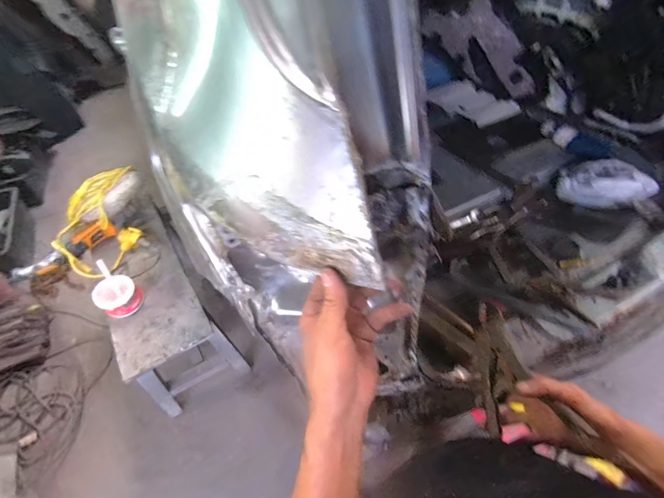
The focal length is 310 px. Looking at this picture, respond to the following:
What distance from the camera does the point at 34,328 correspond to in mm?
1424

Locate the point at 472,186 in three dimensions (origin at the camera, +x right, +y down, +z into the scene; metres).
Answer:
(0.505, -0.223, 1.108)

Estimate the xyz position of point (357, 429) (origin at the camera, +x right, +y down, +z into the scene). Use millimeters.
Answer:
(24, 165, 281)

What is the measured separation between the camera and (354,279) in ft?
0.92

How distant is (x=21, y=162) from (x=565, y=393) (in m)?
2.80

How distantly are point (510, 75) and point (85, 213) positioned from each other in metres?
1.61

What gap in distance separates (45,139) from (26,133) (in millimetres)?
125

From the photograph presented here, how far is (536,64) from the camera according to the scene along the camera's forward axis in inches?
46.90

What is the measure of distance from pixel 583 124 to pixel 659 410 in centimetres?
118.5

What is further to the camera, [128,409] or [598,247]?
[128,409]

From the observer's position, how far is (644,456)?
337 mm

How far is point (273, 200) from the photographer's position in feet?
0.90

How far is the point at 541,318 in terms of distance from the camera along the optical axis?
674mm

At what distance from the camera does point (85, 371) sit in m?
1.41

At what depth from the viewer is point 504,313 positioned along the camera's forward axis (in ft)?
2.33

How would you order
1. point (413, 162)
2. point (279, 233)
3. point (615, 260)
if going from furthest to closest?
1. point (615, 260)
2. point (413, 162)
3. point (279, 233)

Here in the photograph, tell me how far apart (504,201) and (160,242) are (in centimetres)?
117.6

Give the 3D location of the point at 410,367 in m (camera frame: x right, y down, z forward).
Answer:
(0.142, 0.216, 0.561)

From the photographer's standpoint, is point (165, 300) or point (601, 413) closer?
point (601, 413)

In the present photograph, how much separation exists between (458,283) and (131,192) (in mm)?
1077

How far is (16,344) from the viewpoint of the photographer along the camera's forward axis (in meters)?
1.38

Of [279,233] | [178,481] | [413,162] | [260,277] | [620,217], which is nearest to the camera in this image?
[279,233]
